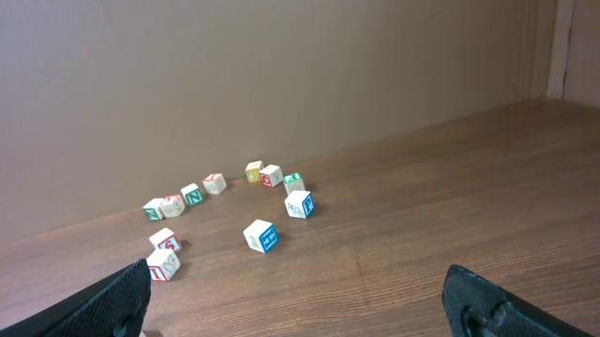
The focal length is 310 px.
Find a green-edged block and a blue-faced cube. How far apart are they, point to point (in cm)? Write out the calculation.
Green-edged block: at (194, 199), depth ≈ 58.0 cm
Blue-faced cube: at (261, 235), depth ≈ 39.0 cm
Offset across the image ≈ 15.2 cm
Depth offset = 58.0 - 39.0 = 19.0 cm
Total distance = √(offset across the image² + depth offset²) = √(15.2² + 19.0²) = 24.3 cm
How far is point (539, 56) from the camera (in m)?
0.586
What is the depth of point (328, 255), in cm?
36.8
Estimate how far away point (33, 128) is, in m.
0.573
